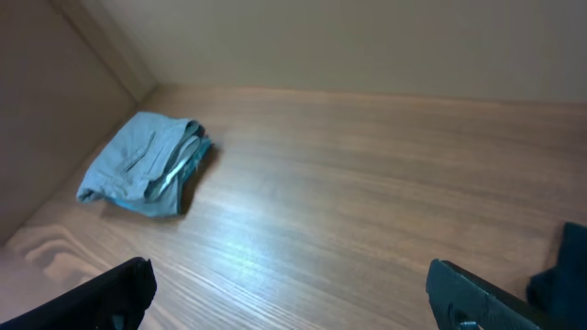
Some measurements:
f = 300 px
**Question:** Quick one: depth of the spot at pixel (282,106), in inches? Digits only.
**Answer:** 30.3

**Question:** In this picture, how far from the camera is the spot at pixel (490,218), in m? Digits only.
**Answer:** 0.459

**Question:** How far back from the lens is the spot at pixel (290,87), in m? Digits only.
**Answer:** 0.803

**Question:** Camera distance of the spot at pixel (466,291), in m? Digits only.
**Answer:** 0.076

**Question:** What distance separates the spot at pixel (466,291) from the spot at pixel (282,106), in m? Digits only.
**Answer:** 0.721

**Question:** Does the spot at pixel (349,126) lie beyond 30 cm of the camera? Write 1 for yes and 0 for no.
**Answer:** 1

